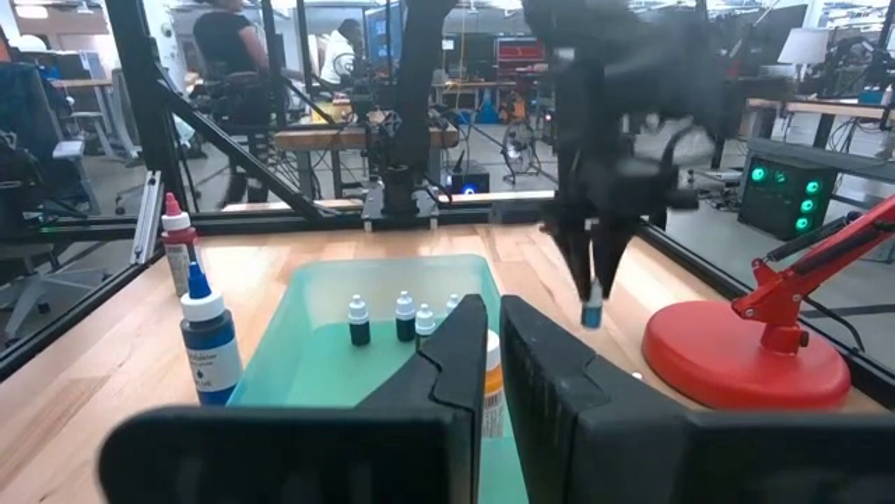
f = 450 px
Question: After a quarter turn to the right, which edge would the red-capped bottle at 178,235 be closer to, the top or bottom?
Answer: Top

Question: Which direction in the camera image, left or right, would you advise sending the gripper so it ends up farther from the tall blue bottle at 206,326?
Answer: Right

